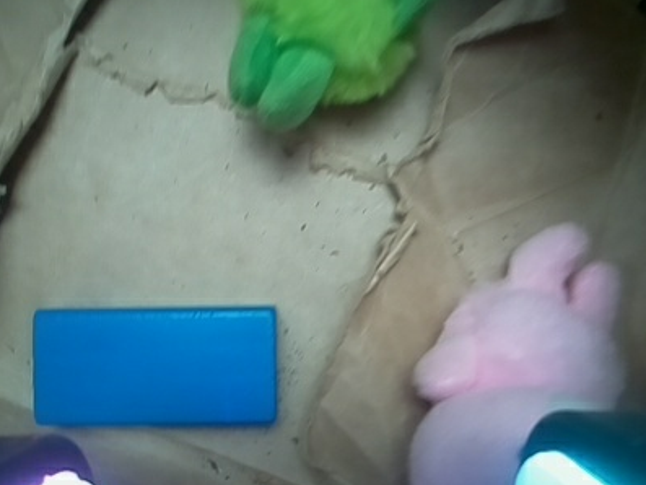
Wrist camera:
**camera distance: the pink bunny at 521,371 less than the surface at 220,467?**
yes

